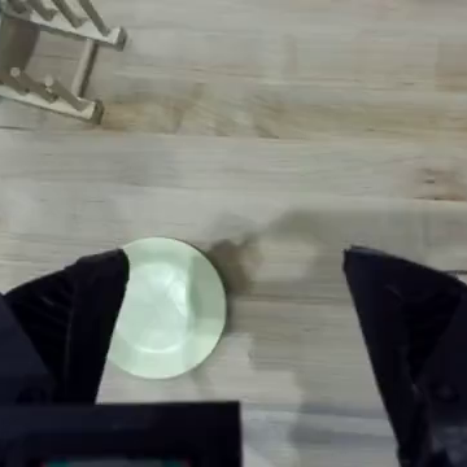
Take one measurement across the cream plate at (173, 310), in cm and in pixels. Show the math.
Actual span ≈ 11.2 cm
Opposite edges: (161, 377), (180, 241)
Span in the image = √((180 - 161)² + (377 - 241)²) = 137 px
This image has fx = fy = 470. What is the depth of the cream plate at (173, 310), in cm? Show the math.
Distance = focal length × actual span / span in the image = 470 × 11.2 / 137 = 38.4 cm
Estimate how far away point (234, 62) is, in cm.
40.6
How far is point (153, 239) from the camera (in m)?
0.394
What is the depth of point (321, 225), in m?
0.394
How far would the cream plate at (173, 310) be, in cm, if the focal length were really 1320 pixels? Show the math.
Distance = focal length × actual span / span in the image = 1320 × 11.2 / 137 = 107.9 cm
